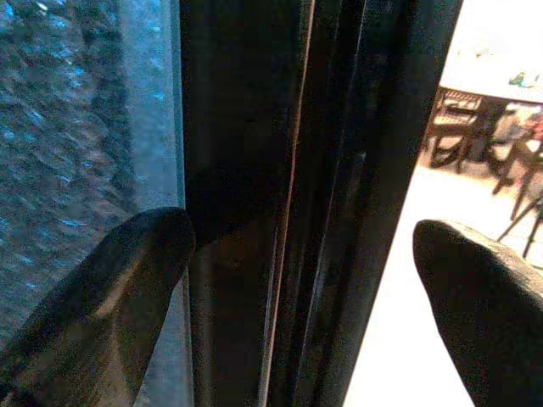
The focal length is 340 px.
the spot at pixel 443,252 distance to camera = 8.8 centimeters
depth to the spot at pixel 519,285 = 6.5 centimeters
depth reading for the spot at pixel 116,253 = 7.0 centimeters
true distance the spot at pixel 116,253 to the spot at pixel 484,303 = 7.7 centimeters
the spot at pixel 461,367 camera range = 7.9 centimeters
the spot at pixel 484,303 camera depth = 7.2 centimeters
Euclidean distance the spot at pixel 443,252 to the spot at pixel 519,285 = 2.3 centimeters
estimated 3D distance, the spot at pixel 153,259 to the spot at pixel 461,367 = 7.4 centimeters
